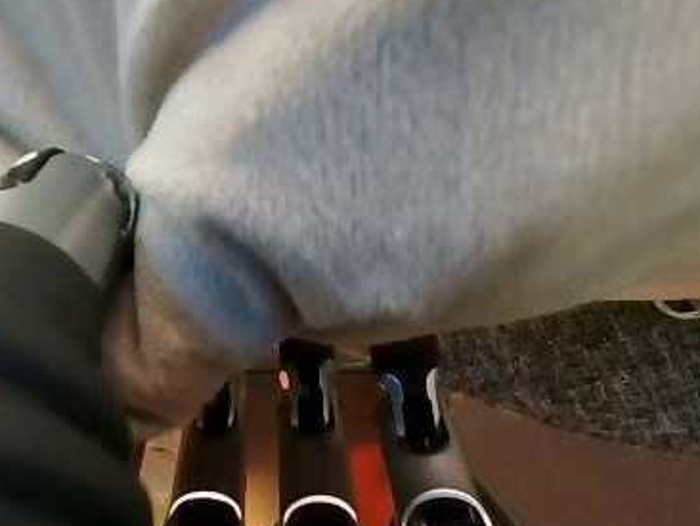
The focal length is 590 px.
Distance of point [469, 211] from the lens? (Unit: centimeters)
6.6 cm.
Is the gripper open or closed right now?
Can't tell; the fabric hides the fingertips
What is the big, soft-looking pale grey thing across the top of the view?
A piece of fabric
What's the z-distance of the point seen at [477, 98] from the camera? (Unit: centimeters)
6.4 cm.
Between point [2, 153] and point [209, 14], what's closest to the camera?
Point [209, 14].
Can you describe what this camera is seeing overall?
A large piece of pale grey fabric fills most of the view, close to the camera and a bit blurry. Dark mechanical fingers with white curved edges reach in from the bottom, and a dark grey cylindrical part is at the left. Behind them on the right are a brownish surface and a dark, speckled textured area.
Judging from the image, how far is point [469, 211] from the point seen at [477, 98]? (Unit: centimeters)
1.1 cm.
